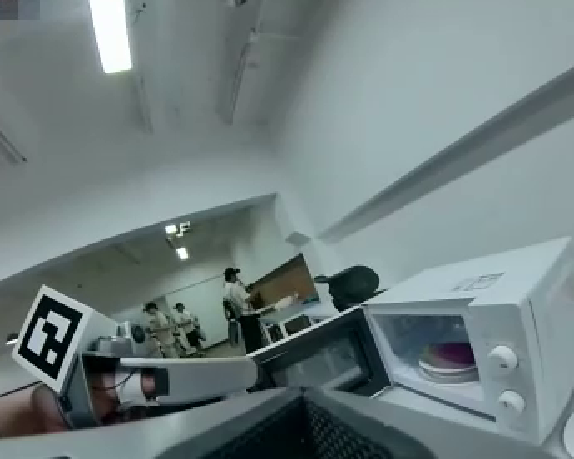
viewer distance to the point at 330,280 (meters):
1.113
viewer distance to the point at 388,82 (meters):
1.427
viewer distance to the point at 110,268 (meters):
4.875
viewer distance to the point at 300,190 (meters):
2.884
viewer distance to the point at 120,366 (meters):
0.149
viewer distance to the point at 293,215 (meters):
2.937
